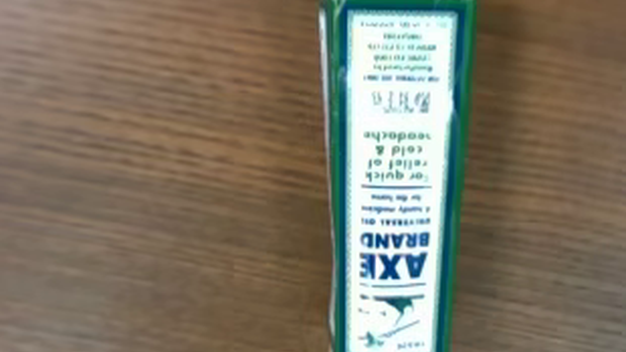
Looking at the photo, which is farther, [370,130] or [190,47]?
[190,47]

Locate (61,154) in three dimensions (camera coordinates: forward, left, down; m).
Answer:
(0.184, 0.068, -0.006)

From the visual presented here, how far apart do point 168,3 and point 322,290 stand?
0.290 ft

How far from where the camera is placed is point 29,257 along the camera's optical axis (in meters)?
0.194

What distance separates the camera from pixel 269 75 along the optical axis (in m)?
0.173

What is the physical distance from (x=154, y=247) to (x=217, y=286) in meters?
0.021

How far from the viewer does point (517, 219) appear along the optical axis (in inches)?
7.04

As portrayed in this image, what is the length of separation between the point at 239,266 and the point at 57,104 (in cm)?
6.6

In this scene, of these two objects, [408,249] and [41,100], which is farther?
[41,100]

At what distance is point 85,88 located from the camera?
178 millimetres

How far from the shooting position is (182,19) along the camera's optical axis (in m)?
0.171

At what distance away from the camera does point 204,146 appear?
0.591ft

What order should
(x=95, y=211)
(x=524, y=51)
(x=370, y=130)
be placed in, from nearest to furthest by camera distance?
(x=370, y=130) < (x=524, y=51) < (x=95, y=211)

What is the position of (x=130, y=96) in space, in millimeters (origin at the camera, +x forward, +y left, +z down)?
(178, 48, -21)

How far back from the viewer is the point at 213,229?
0.187m

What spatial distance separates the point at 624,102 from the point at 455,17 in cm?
6.0

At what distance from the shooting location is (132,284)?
194 mm

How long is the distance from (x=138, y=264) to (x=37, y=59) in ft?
0.202

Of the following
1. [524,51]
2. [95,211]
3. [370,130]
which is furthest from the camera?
[95,211]

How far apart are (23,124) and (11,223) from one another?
30mm

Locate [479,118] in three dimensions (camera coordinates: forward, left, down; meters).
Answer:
(0.172, -0.044, -0.015)

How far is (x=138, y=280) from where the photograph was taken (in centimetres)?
19.3

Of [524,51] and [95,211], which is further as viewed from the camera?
[95,211]
